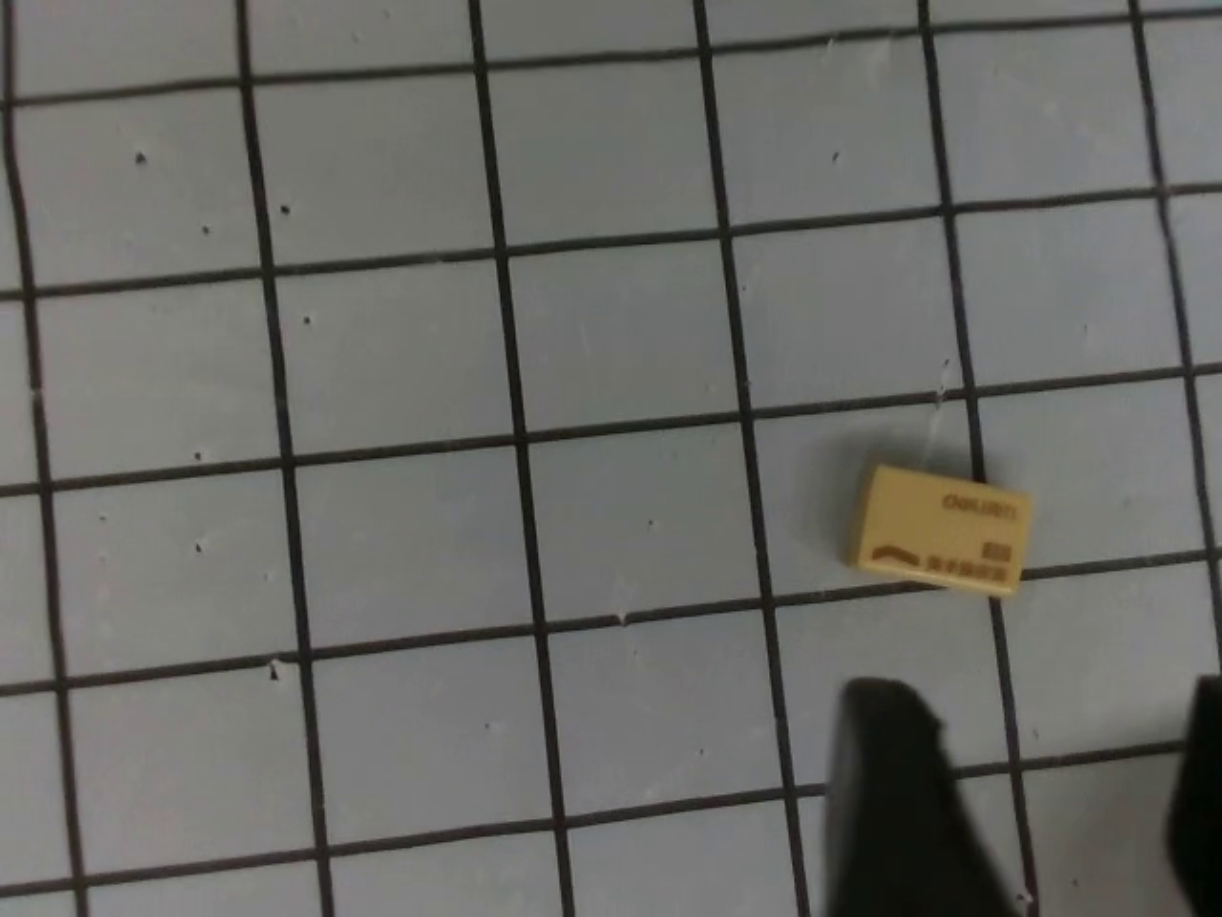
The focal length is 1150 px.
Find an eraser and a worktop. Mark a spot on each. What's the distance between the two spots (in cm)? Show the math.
Eraser: pixel (942, 530), depth ≈ 23.0 cm
Worktop: pixel (384, 383), depth ≈ 23.8 cm
Offset in the image plane ≈ 11.6 cm
Depth offset = 23.8 - 23.0 = 0.8 cm
Distance = √(offset in the image plane² + depth offset²) = √(11.6² + 0.8²) = 11.6 cm
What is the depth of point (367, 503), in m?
0.236
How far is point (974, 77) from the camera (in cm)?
24.9
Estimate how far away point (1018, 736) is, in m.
0.243
